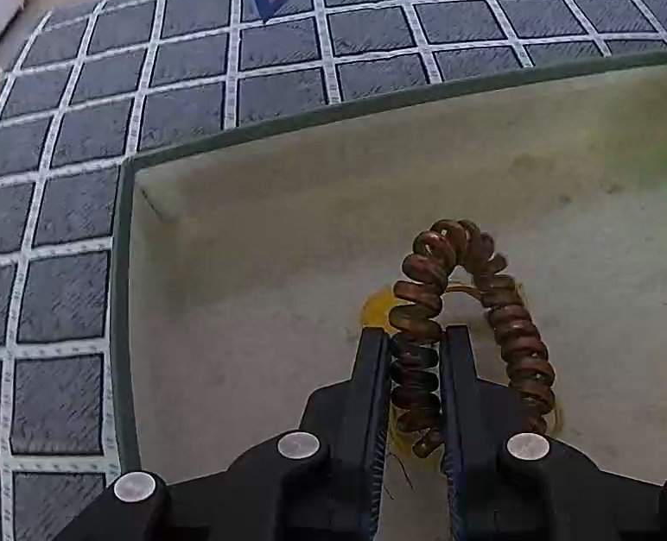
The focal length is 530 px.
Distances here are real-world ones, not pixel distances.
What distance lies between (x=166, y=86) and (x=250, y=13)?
2.42 inches

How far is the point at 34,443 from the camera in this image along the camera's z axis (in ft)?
0.481

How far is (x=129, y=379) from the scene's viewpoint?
0.405 ft

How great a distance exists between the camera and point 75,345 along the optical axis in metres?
0.163

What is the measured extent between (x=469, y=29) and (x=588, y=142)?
0.088m

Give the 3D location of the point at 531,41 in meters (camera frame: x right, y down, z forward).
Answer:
(0.089, -0.104, 0.215)

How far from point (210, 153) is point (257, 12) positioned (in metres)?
0.126

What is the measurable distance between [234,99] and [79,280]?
97 millimetres

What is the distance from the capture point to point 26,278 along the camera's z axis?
0.582 feet

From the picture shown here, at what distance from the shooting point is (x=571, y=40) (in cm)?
21.3

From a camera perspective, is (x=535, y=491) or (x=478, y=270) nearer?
(x=535, y=491)

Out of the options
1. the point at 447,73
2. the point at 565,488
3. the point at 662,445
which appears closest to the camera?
the point at 565,488

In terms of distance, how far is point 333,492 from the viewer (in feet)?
0.251

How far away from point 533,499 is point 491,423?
0.018 m

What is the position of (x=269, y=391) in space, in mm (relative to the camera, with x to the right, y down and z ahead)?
(-18, 34, 147)

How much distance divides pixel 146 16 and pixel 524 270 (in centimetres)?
23.1

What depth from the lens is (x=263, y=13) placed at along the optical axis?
0.793 ft

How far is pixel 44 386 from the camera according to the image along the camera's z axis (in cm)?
15.6

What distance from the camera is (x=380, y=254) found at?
0.164 meters

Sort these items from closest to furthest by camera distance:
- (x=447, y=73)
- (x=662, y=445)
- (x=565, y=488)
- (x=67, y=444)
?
(x=565, y=488), (x=662, y=445), (x=67, y=444), (x=447, y=73)

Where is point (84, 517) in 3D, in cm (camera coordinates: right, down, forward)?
(-3.8, 3.7, 6.7)

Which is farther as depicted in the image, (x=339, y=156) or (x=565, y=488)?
(x=339, y=156)
